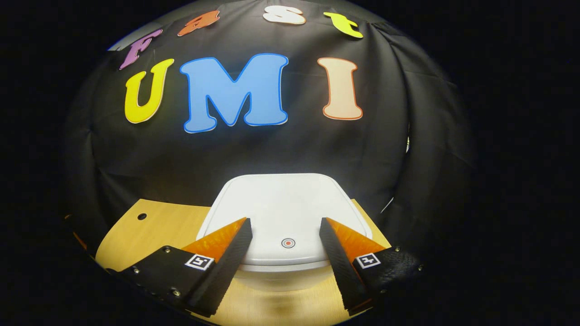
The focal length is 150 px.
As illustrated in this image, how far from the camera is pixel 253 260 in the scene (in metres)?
0.115

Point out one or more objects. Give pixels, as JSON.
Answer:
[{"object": "pale wooden worktop", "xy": [159, 224]}]

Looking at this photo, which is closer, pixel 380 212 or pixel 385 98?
pixel 385 98

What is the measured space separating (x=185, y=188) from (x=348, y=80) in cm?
78.7

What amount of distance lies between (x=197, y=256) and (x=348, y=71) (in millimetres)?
645

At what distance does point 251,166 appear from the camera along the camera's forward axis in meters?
0.490

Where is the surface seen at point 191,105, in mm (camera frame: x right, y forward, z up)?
(-308, 354, 227)

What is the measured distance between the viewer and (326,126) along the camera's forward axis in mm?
475

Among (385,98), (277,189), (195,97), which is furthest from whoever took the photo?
(385,98)

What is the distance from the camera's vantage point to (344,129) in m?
0.488

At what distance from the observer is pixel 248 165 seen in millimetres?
487

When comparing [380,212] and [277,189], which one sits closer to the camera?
[277,189]

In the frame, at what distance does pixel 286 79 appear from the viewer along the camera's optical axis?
0.385m

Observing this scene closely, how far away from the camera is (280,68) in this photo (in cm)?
36.3

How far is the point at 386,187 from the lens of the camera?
594 mm

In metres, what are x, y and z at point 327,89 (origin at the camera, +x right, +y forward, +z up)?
(0.143, 0.415, 0.301)

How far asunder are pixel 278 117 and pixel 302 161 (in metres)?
0.198

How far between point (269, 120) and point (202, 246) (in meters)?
0.424
